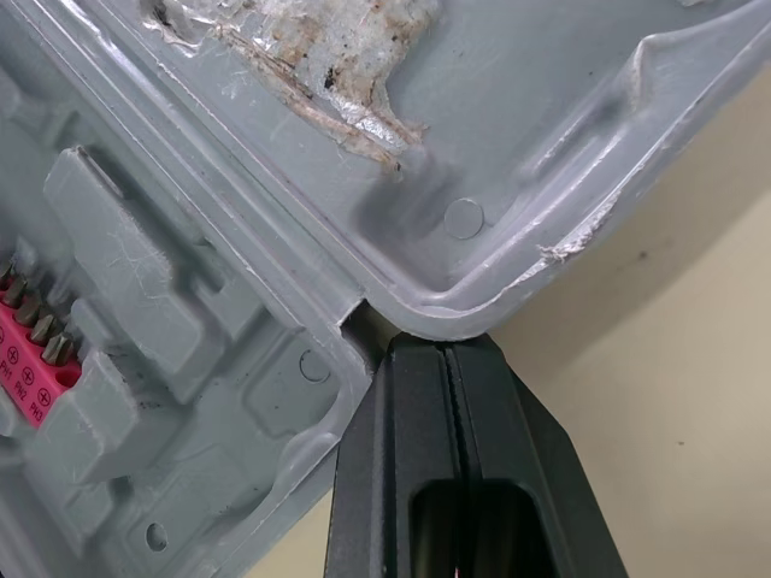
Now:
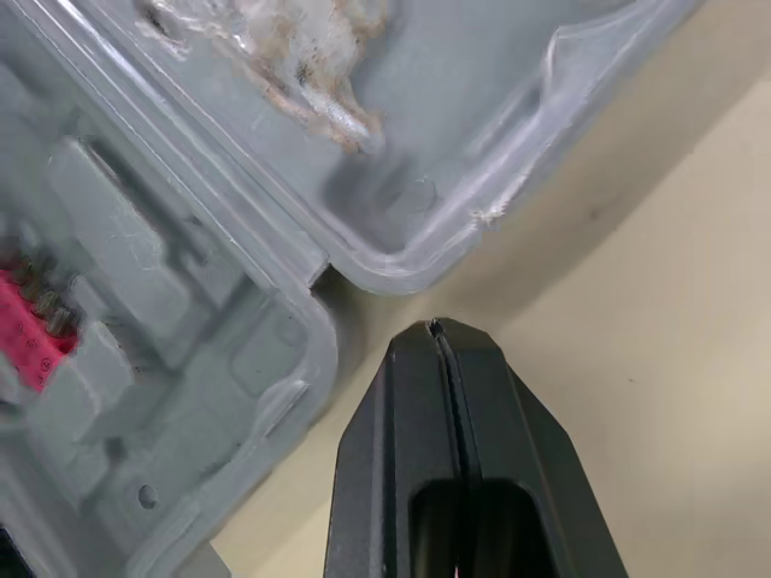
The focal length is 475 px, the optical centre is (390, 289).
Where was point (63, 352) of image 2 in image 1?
[61, 382]
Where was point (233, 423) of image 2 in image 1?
[250, 467]
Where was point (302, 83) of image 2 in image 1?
[331, 89]
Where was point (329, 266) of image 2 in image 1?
[363, 302]
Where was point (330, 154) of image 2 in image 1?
[362, 171]
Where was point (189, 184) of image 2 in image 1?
[201, 203]
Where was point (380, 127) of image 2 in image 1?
[420, 140]
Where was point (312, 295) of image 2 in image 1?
[343, 335]
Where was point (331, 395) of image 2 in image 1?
hidden
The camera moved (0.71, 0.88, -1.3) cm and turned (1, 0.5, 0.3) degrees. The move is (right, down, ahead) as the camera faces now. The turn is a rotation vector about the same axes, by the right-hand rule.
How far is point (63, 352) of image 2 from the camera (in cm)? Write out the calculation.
Same point in image 1: (61, 382)
Lens distortion: small
Without the rotation = (61, 382) rotated by (-1, -0.5, -0.3) degrees = (54, 393)
Parallax in y = 393 - 352 = 41 px
Pixels from centre = 393 - 289 = 104 px
Depth = (focal length * move down - pixels from centre * move ahead) / parallax = (475 * 0.88 - 104 * (-1.3)) / 41 = (418 - (-135.2)) / 41 = 553.2 / 41 = 13.5 cm
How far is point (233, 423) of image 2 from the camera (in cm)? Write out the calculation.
Same point in image 1: (250, 467)
Lens distortion: small
Without the rotation = (250, 467) rotated by (-1, -0.5, -0.3) degrees = (245, 478)
Parallax in y = 478 - 423 = 55 px
Pixels from centre = 478 - 289 = 189 px
Depth = (focal length * move down - pixels from centre * move ahead) / parallax = (475 * 0.88 - 189 * (-1.3)) / 55 = (418 - (-245.7)) / 55 = 663.7 / 55 = 12.1 cm
